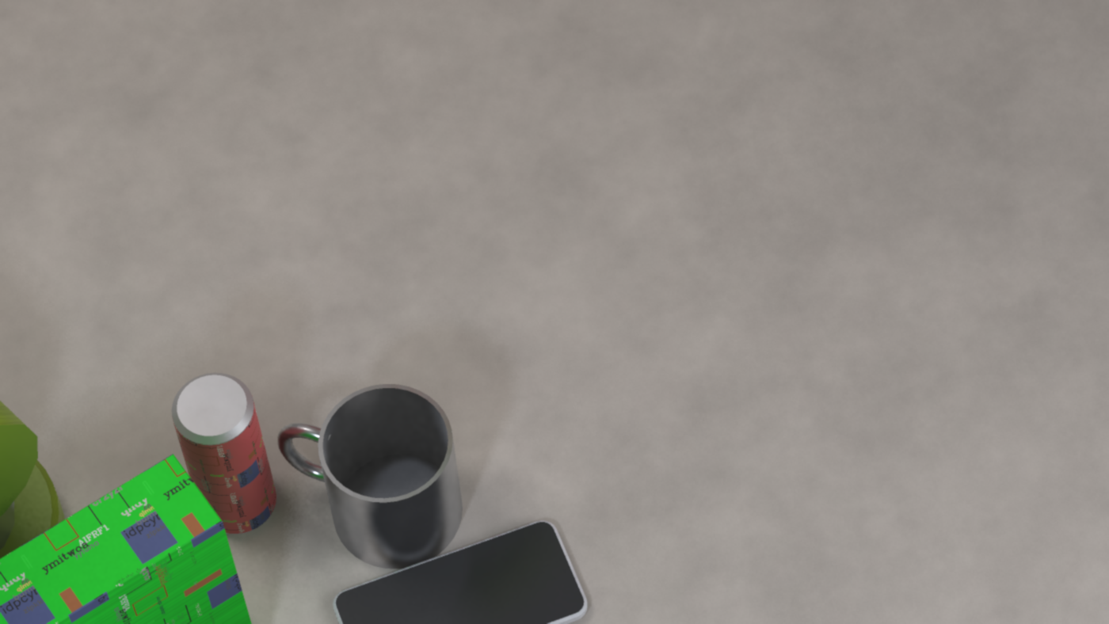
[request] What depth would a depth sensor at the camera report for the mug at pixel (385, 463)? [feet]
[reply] 7.1 feet
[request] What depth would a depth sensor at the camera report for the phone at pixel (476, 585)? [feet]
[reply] 6.9 feet
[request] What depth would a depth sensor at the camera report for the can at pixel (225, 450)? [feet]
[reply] 6.7 feet
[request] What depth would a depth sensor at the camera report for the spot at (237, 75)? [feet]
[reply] 7.7 feet
